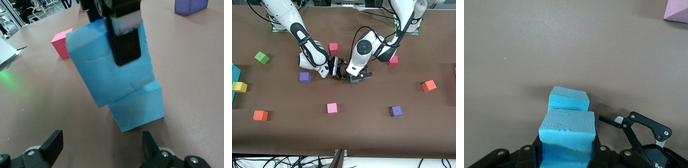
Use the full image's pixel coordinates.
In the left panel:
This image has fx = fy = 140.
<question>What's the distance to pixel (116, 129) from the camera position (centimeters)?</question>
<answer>It's 19.6 cm away.</answer>
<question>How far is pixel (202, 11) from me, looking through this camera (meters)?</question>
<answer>Somewhere near 0.364 m.</answer>
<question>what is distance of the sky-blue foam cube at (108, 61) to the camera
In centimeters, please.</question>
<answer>The depth is 11.2 cm.</answer>
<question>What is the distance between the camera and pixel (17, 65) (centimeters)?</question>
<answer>Somewhere near 50.1 cm.</answer>
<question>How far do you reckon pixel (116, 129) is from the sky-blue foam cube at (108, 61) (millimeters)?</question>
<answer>I get 120 mm.</answer>
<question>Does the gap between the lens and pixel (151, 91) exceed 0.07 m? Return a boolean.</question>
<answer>true</answer>
